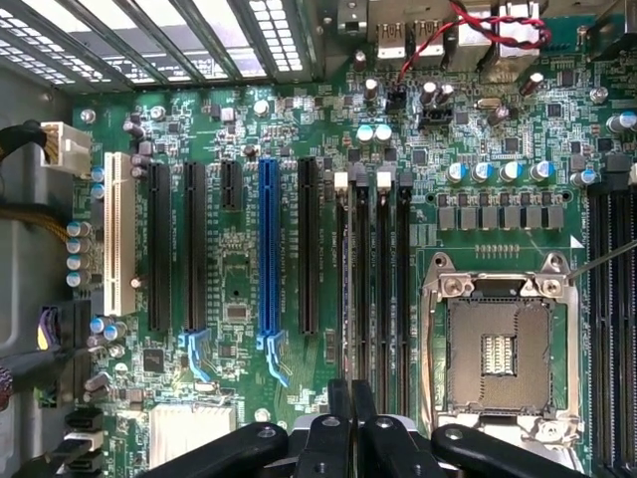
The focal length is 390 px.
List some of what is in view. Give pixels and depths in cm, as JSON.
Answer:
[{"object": "processor socket", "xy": [498, 349], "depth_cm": 19.6}]

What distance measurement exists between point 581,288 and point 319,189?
0.14 meters

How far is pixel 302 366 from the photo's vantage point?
0.21 metres

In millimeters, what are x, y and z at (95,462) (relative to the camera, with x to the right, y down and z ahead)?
(-122, 120, 212)

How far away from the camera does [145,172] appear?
0.687ft

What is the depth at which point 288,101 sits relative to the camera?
210mm

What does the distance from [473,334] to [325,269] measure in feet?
0.27

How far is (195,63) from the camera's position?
192 millimetres

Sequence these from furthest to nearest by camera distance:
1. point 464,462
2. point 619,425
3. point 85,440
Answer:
point 85,440 > point 619,425 > point 464,462

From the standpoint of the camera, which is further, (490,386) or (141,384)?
(141,384)

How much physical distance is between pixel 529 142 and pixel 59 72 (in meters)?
0.24

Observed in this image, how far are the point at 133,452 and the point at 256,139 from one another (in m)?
0.19

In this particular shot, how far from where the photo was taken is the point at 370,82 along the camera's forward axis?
0.633ft

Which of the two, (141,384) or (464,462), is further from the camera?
(141,384)

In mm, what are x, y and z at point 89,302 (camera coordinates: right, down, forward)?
(-128, 33, 217)

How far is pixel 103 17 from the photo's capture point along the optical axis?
0.499 ft

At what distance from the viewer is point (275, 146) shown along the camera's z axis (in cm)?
21.1

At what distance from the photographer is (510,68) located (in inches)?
7.20
